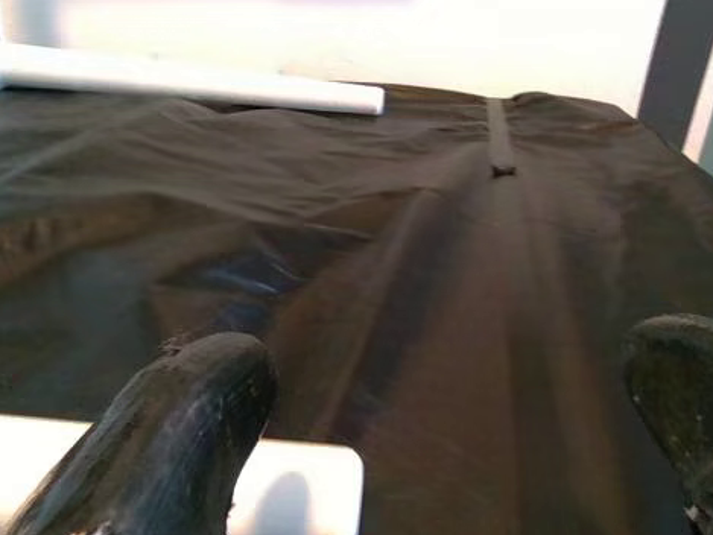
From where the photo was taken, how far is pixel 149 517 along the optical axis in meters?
0.063

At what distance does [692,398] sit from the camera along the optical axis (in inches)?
3.17

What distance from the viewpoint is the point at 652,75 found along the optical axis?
77.2cm

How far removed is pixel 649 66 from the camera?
0.769 meters

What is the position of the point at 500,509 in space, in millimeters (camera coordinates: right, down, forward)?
(45, 76, 188)

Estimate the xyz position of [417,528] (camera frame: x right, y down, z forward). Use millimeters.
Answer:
(18, 78, 180)

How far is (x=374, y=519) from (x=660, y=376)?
4.64 inches

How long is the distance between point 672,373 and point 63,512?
7.8 cm

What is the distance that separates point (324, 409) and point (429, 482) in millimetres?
45

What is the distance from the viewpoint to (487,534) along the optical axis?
18.0cm

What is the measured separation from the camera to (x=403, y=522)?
18.2 cm

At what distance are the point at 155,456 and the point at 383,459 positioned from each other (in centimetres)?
14.5

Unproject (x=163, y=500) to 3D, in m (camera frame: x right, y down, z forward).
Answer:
(-0.020, 0.025, 0.066)

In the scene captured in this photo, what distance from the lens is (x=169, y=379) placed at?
0.251 ft

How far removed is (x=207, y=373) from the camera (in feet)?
0.263

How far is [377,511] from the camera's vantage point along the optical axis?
18.4 cm
